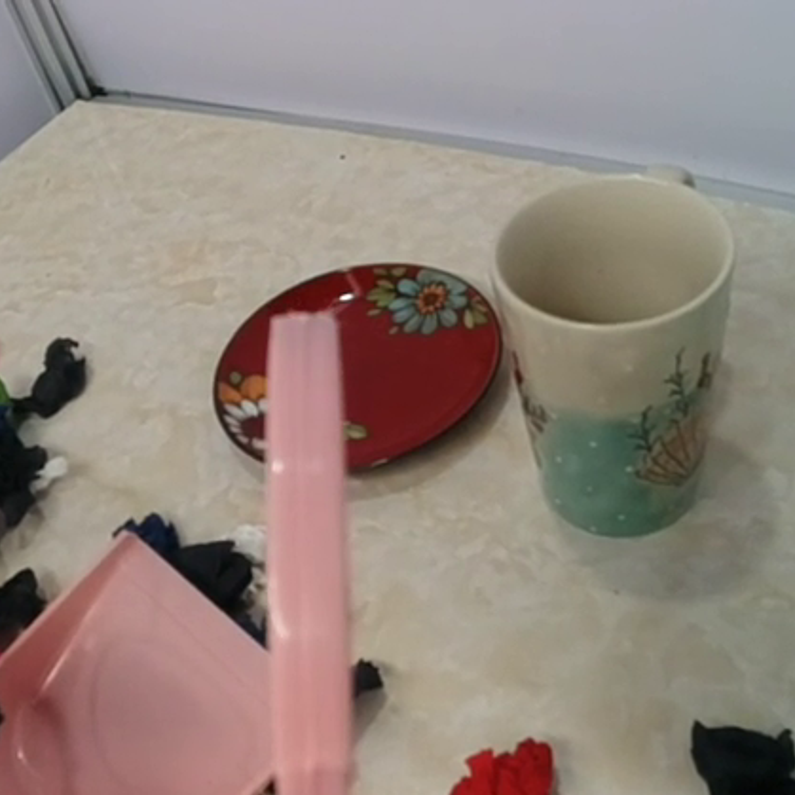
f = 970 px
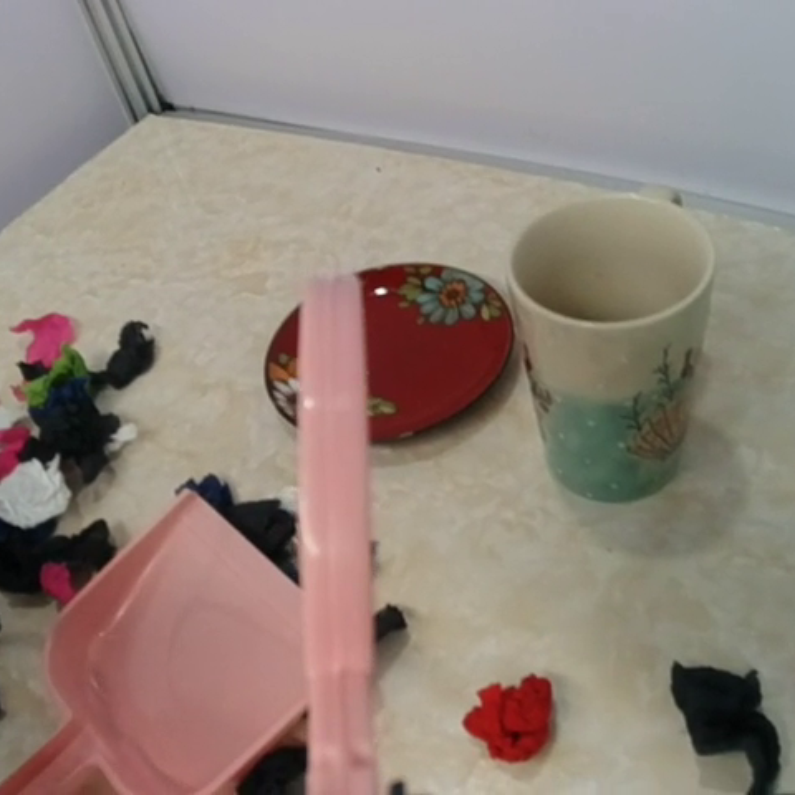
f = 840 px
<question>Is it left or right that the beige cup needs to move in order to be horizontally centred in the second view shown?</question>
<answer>Left</answer>
